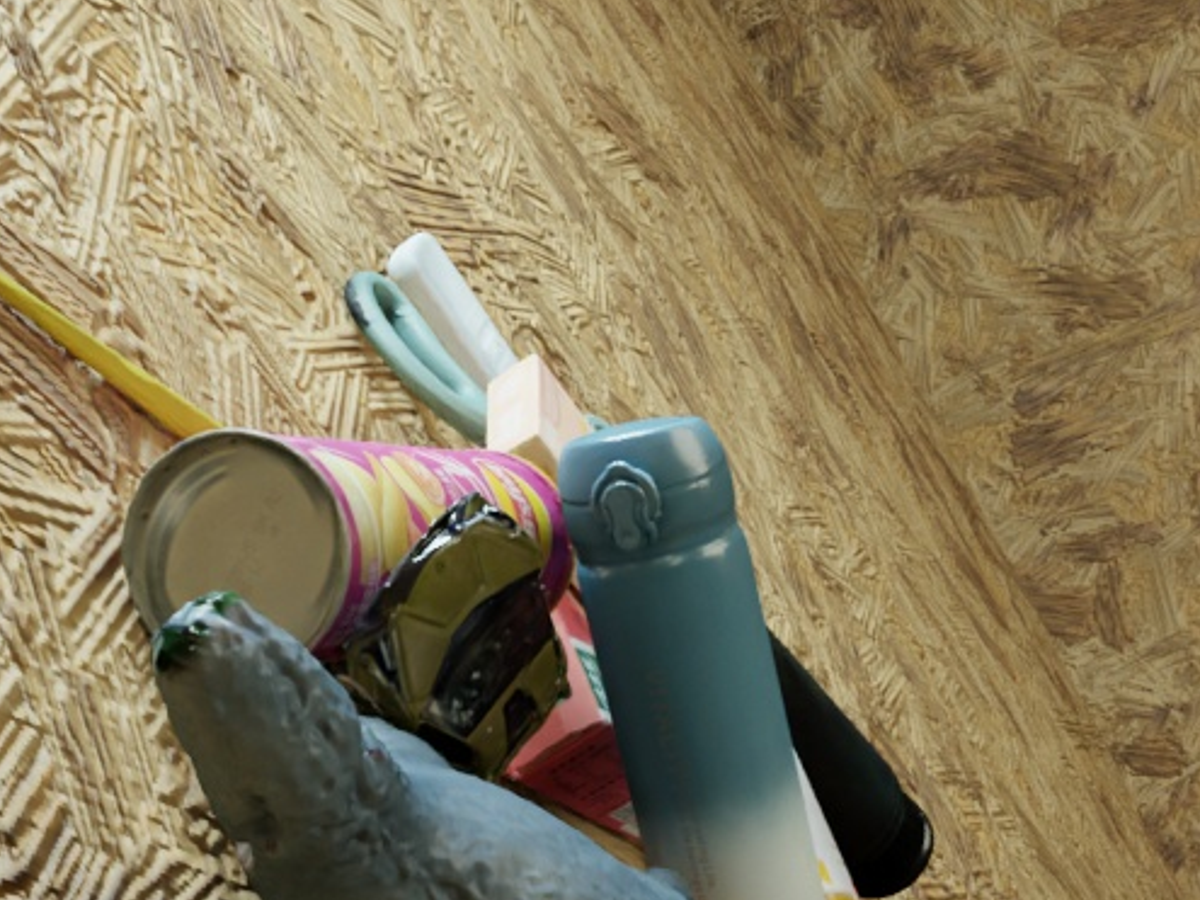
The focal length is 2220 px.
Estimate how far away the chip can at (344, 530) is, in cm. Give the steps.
Opposite edges: (123, 530), (571, 567)
Physical size parallel to the image plane ~ 14.3 cm
Size in the image = sqrt((571 - 123)**2 + (567 - 530)**2) = 450 px
Distance = focal length * physical size / size in the image = 2220 * 14.3 / 450 = 70.5 cm
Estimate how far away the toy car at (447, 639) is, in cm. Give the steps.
Opposite edges: (514, 519), (366, 713)
Physical size parallel to the image plane ~ 7.3 cm
Size in the image = sqrt((514 - 366)**2 + (713 - 519)**2) = 244 px
Distance = focal length * physical size / size in the image = 2220 * 7.3 / 244 = 66.4 cm
